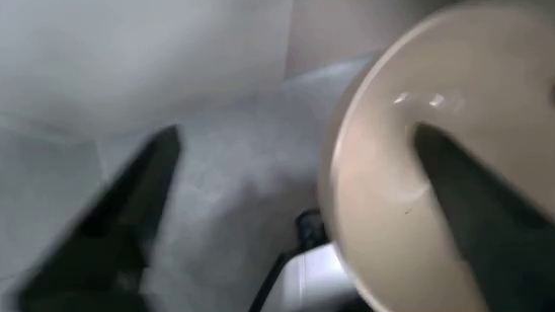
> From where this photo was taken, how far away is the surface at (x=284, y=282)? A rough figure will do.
Maybe 45cm.
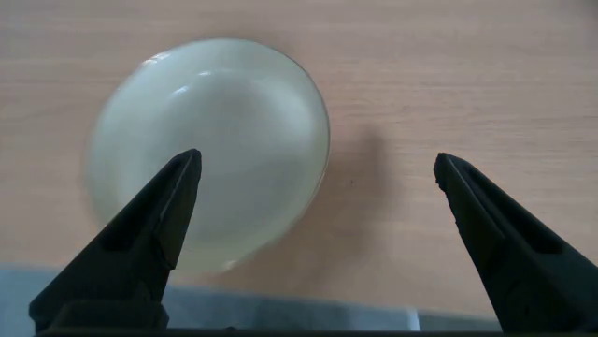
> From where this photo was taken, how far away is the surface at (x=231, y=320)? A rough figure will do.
Maybe 17cm.
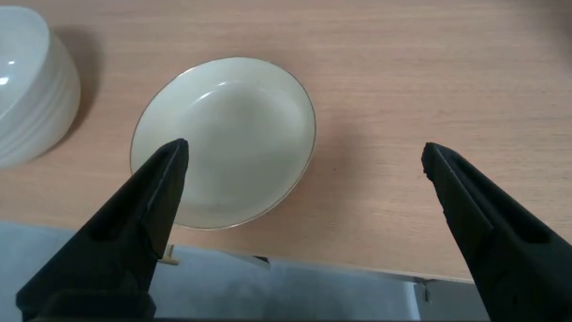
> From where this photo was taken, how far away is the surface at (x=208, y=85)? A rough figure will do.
Maybe 29cm.
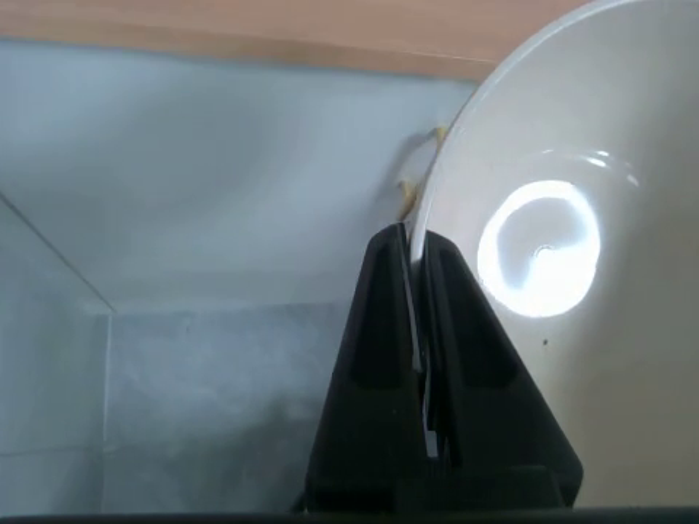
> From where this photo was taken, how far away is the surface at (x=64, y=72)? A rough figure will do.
Maybe 24cm.
